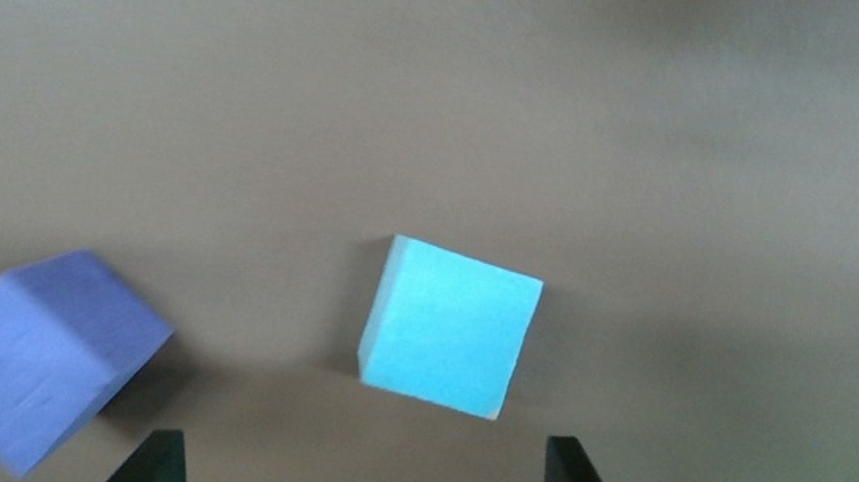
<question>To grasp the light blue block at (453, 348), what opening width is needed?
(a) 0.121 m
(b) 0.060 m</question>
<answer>(b)</answer>
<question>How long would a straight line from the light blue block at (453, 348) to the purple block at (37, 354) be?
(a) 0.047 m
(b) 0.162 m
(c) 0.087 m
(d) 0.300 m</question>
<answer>(b)</answer>
